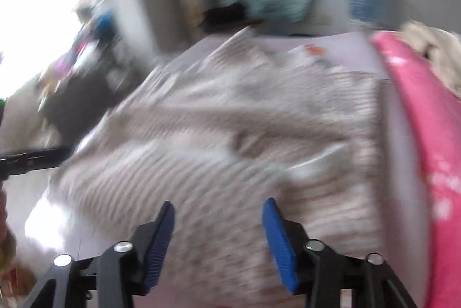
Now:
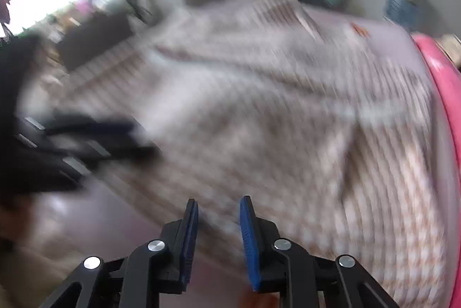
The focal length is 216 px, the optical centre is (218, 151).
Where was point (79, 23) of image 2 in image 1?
[58, 85]
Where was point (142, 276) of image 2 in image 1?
on the gripper
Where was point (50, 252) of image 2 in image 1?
hidden
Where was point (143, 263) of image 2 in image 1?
on the gripper
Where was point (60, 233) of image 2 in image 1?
hidden
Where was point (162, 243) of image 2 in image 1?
on the gripper
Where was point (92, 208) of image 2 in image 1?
hidden
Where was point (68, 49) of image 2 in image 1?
[55, 111]
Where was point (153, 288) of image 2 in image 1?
on the gripper
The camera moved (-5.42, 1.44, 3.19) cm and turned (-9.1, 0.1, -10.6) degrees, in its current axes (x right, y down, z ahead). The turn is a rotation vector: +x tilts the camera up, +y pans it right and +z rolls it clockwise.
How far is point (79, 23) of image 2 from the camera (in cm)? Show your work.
In image 1: (58, 85)
Lens distortion: too large to triangulate
Estimated depth ~ 98.1 cm
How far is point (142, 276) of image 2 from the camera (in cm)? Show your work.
In image 1: it moves with the camera, so can't triangulate
Estimated depth ~ 5.8 cm
